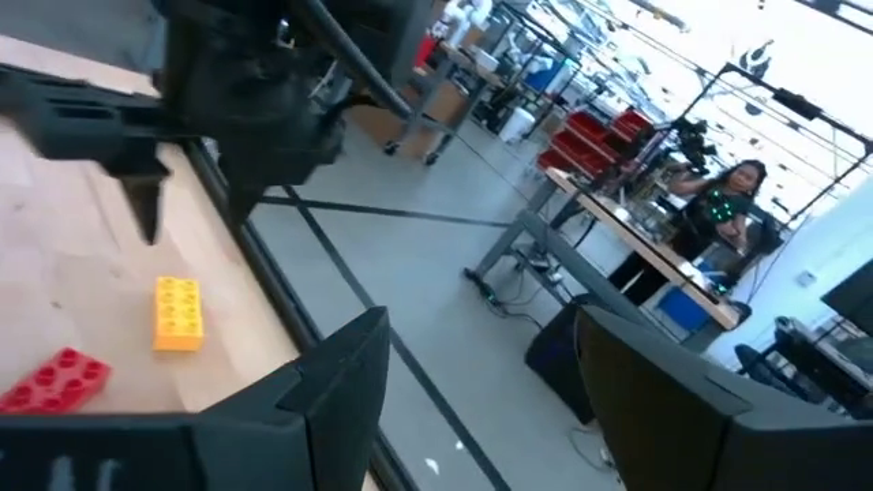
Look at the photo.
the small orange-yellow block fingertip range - 346 millimetres
